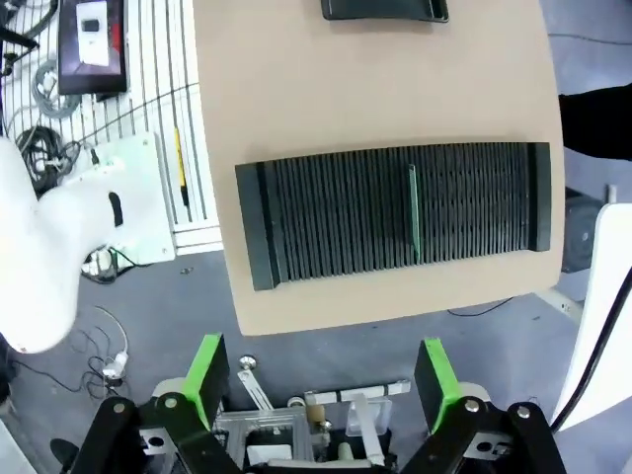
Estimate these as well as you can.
Q1. which of the point at column 310, row 141 and the point at column 580, row 77 does the camera see from farther away
A1. point at column 580, row 77

Q2. Tell me the distance from the viewpoint to the point at column 46, row 247. (Unit: millimetres) Just the number.
A2. 305

Q3. Estimate the distance between the camera and the point at column 602, row 238. (Unit: millimetres) Just the number.
A3. 561

Q4. The point at column 46, row 247 from the point at column 155, row 251, distance? (Unit: millimetres) Just the number.
A4. 330

